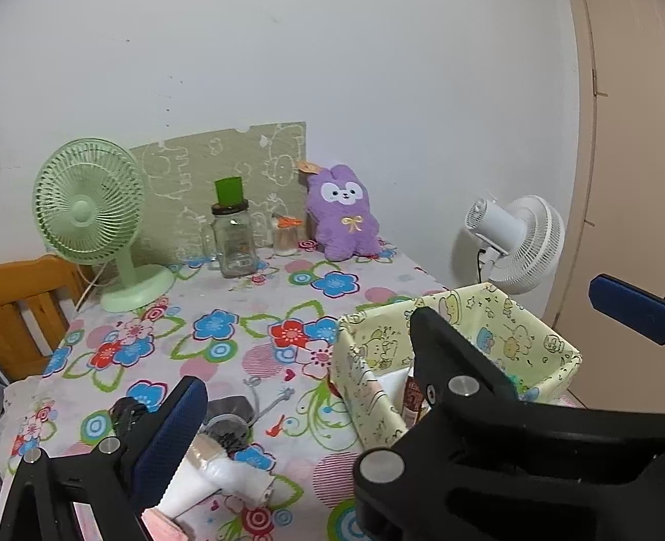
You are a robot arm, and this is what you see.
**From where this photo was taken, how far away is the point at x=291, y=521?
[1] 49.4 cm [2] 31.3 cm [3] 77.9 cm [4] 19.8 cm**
4

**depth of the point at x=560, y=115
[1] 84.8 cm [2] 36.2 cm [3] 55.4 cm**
1

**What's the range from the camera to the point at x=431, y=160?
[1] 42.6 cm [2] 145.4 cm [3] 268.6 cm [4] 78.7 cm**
4

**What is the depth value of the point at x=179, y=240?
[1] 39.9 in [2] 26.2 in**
2

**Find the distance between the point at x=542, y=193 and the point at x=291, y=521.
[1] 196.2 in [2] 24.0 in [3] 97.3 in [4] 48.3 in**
4

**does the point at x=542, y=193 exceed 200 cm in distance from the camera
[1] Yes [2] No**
2

